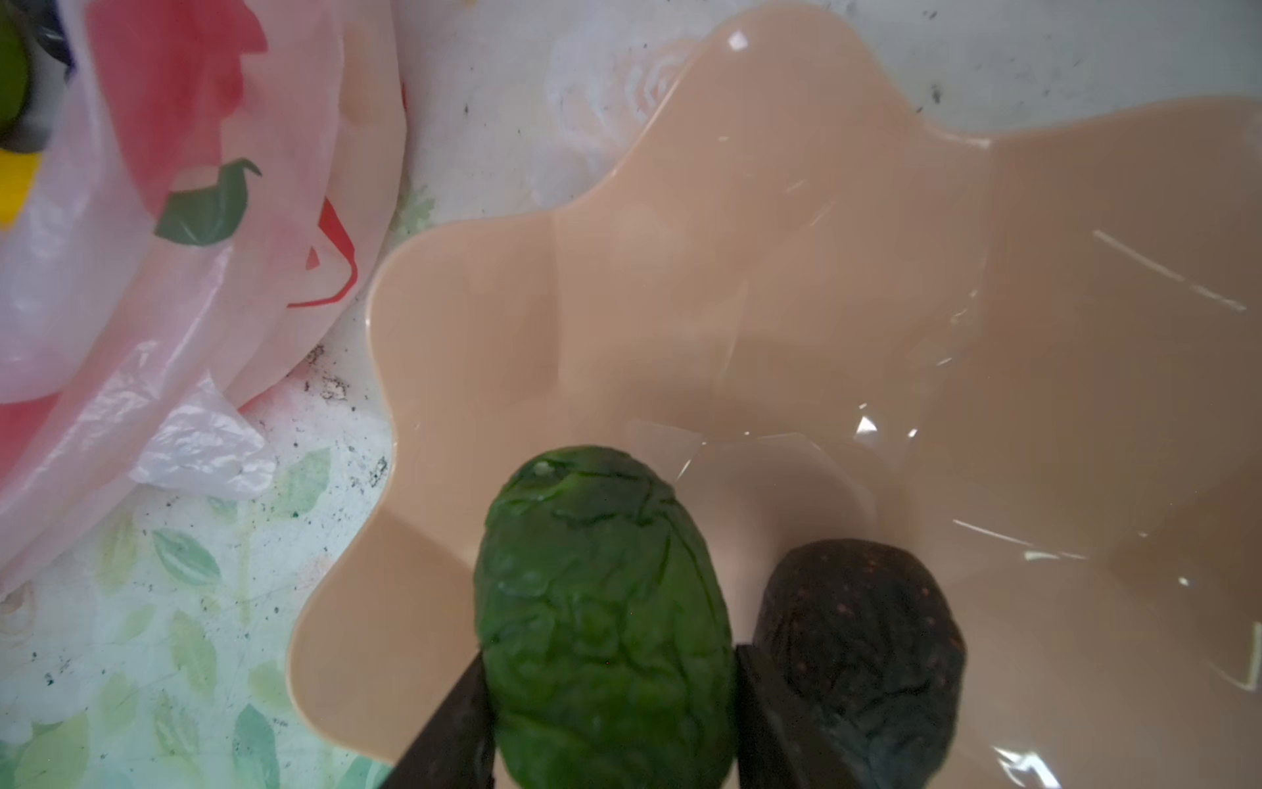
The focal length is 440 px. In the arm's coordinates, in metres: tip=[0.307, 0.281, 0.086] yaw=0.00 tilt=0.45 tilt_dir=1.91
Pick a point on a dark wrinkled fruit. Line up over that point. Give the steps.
Dark wrinkled fruit: pixel (866, 649)
Where the gripper would land: (613, 670)
Gap right in the image ~ 0.060 m
Gap up in the image ~ -0.004 m
Image right, in the arm's axes = (cos(yaw), sin(yaw)) = (cos(0.00), sin(0.00)) = (1.000, 0.000)
Image up, in the arm's axes = (-sin(yaw), cos(yaw)) = (0.000, 1.000)
Move = gap right * image right + gap up * image up = 0.060 * (1.000, 0.000) + (-0.004) * (0.000, 1.000) = (0.060, -0.004) m
Target = tip + move = (0.307, 0.281) + (0.060, -0.004) = (0.367, 0.277) m
Length of the move = sqrt(0.060**2 + (-0.004)**2) = 0.060 m
Lined up before moving (within 0.02 m)? 0.060 >= 0.02, so no
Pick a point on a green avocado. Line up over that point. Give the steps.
Green avocado: pixel (600, 601)
Where the gripper would land: (613, 670)
Gap right in the image ~ 0.001 m
Gap up in the image ~ 0.023 m
Image right, in the arm's axes = (cos(yaw), sin(yaw)) = (cos(0.00), sin(0.00)) = (1.000, 0.000)
Image up, in the arm's axes = (-sin(yaw), cos(yaw)) = (0.000, 1.000)
Move = gap right * image right + gap up * image up = 0.001 * (1.000, 0.000) + 0.023 * (0.000, 1.000) = (0.001, 0.023) m
Target = tip + move = (0.307, 0.281) + (0.001, 0.023) = (0.308, 0.304) m
Length of the move = sqrt(0.001**2 + 0.023**2) = 0.023 m
Lined up before moving (within 0.02 m)? 0.023 >= 0.02, so no
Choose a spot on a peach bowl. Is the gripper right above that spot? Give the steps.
Peach bowl: pixel (683, 307)
Where the gripper would land: (613, 670)
Gap right in the image ~ 0.014 m
Gap up in the image ~ 0.080 m
Image right, in the arm's axes = (cos(yaw), sin(yaw)) = (cos(0.00), sin(0.00)) = (1.000, 0.000)
Image up, in the arm's axes = (-sin(yaw), cos(yaw)) = (0.000, 1.000)
Move = gap right * image right + gap up * image up = 0.014 * (1.000, 0.000) + 0.080 * (0.000, 1.000) = (0.014, 0.080) m
Target = tip + move = (0.307, 0.281) + (0.014, 0.080) = (0.321, 0.361) m
Length of the move = sqrt(0.014**2 + 0.080**2) = 0.081 m
Lined up (within 0.02 m)? 0.081 >= 0.02, so no
